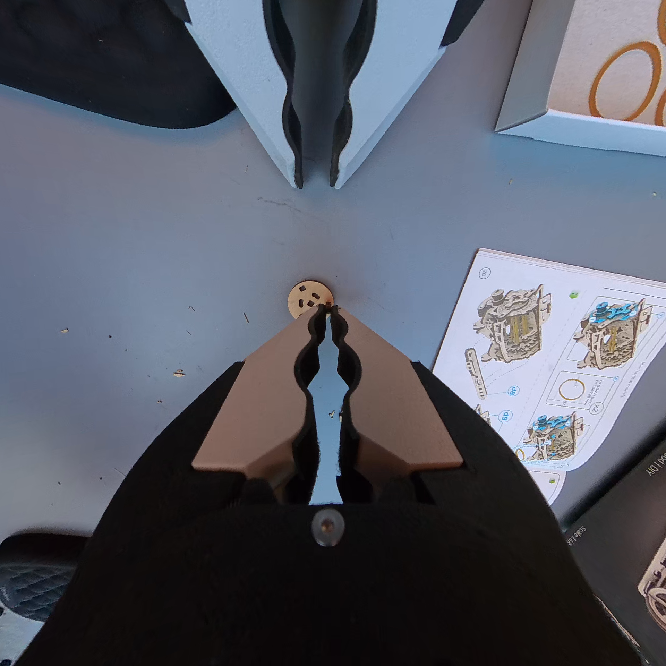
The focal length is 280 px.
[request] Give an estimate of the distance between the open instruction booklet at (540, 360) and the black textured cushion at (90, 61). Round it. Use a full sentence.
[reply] Measured in 3D, the distance from the open instruction booklet at (540, 360) to the black textured cushion at (90, 61) is 0.26 m.
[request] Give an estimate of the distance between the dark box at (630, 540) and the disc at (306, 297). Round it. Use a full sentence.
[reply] Measured in 3D, the distance from the dark box at (630, 540) to the disc at (306, 297) is 0.30 m.
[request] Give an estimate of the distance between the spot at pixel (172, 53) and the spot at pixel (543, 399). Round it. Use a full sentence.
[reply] Measured in 3D, the distance from the spot at pixel (172, 53) to the spot at pixel (543, 399) is 0.26 m.
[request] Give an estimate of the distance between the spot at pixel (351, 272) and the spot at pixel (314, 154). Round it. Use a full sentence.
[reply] Measured in 3D, the distance from the spot at pixel (351, 272) to the spot at pixel (314, 154) is 0.06 m.
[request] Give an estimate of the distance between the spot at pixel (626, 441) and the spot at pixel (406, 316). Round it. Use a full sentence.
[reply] Measured in 3D, the distance from the spot at pixel (626, 441) to the spot at pixel (406, 316) is 0.21 m.
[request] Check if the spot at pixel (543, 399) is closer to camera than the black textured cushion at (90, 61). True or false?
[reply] false
